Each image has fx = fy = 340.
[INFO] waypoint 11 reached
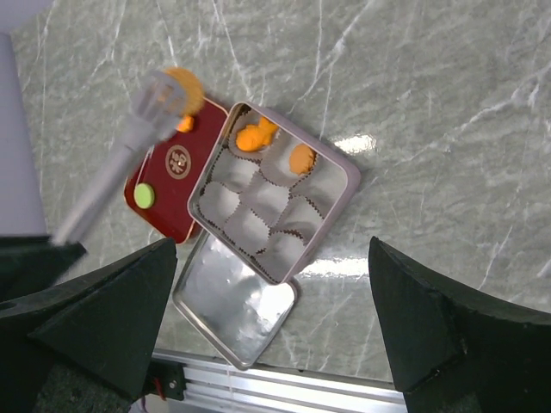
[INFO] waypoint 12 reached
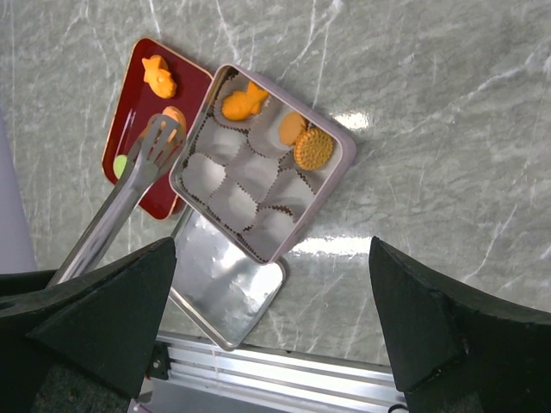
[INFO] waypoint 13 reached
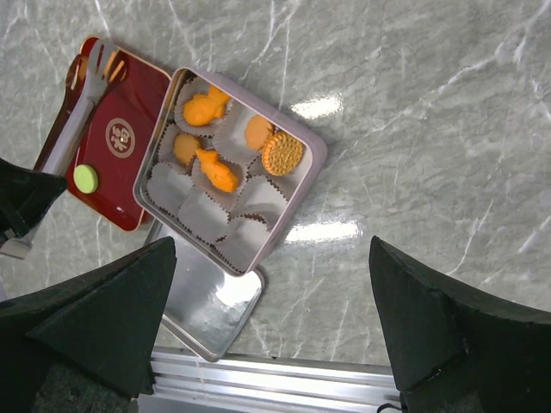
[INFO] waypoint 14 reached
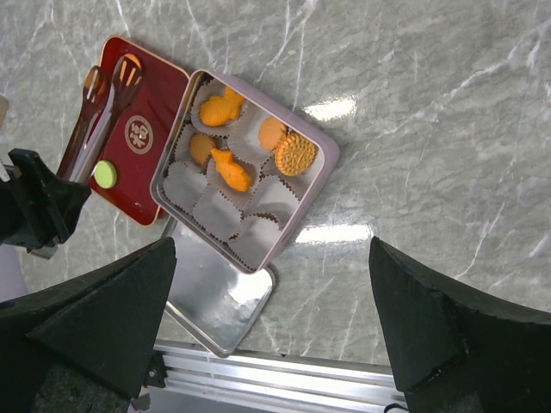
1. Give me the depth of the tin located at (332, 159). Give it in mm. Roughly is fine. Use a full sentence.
The range from the camera to the tin located at (332, 159) is 353 mm.
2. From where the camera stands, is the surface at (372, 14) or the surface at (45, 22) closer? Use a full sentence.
Comparing how far the surface at (372, 14) and the surface at (45, 22) are from the camera, the nearer is the surface at (372, 14).
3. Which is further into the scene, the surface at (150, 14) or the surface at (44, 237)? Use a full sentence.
Out of the surface at (150, 14) and the surface at (44, 237), the one further from the camera is the surface at (150, 14).
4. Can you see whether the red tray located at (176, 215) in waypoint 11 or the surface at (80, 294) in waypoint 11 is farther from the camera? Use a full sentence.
Measured from the camera, the farther of the red tray located at (176, 215) in waypoint 11 and the surface at (80, 294) in waypoint 11 is the red tray located at (176, 215) in waypoint 11.
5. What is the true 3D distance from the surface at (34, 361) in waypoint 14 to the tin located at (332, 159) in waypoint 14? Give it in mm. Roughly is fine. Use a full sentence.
A straight line from the surface at (34, 361) in waypoint 14 to the tin located at (332, 159) in waypoint 14 would be 314 mm long.
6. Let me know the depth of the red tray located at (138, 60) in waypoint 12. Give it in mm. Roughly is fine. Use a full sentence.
The range from the camera to the red tray located at (138, 60) in waypoint 12 is 494 mm.
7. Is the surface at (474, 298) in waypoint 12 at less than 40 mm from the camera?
no
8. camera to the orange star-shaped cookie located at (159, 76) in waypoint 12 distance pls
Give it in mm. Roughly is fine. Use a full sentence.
Relative to the camera, the orange star-shaped cookie located at (159, 76) in waypoint 12 sits at a depth of 474 mm.
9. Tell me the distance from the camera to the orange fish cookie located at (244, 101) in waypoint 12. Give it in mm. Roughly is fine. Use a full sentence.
The orange fish cookie located at (244, 101) in waypoint 12 sits 422 mm from the camera.
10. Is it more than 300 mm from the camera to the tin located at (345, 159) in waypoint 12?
yes
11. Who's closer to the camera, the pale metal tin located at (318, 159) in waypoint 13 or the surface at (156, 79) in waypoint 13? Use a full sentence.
Between the pale metal tin located at (318, 159) in waypoint 13 and the surface at (156, 79) in waypoint 13, the one closer to the camera is the pale metal tin located at (318, 159) in waypoint 13.
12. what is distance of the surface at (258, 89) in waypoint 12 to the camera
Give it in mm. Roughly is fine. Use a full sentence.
Along the camera's viewing axis, the surface at (258, 89) in waypoint 12 is 417 mm out.
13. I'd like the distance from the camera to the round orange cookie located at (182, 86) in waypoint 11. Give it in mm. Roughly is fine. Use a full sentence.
Along the camera's viewing axis, the round orange cookie located at (182, 86) in waypoint 11 is 334 mm out.
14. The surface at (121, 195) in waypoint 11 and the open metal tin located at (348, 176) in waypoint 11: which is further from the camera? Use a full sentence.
From the camera's viewpoint, the farther of the surface at (121, 195) in waypoint 11 and the open metal tin located at (348, 176) in waypoint 11 is the surface at (121, 195) in waypoint 11.
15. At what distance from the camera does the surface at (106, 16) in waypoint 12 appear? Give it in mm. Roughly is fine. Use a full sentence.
The distance between the lens and the surface at (106, 16) in waypoint 12 is 531 mm.
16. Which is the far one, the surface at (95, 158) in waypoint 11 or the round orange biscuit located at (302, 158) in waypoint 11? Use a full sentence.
Of the pair the surface at (95, 158) in waypoint 11 and the round orange biscuit located at (302, 158) in waypoint 11, the one farther out is the surface at (95, 158) in waypoint 11.
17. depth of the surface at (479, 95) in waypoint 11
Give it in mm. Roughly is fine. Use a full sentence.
The surface at (479, 95) in waypoint 11 is at a depth of 356 mm.
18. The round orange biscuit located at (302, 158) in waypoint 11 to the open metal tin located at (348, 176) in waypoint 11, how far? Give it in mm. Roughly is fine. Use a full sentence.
Measured in 3D, the distance from the round orange biscuit located at (302, 158) in waypoint 11 to the open metal tin located at (348, 176) in waypoint 11 is 76 mm.
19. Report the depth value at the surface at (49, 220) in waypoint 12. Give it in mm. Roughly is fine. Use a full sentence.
The photo places the surface at (49, 220) in waypoint 12 at a depth of 695 mm.
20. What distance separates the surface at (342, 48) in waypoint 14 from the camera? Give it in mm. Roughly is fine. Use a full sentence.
The distance from the camera to the surface at (342, 48) in waypoint 14 is 356 mm.
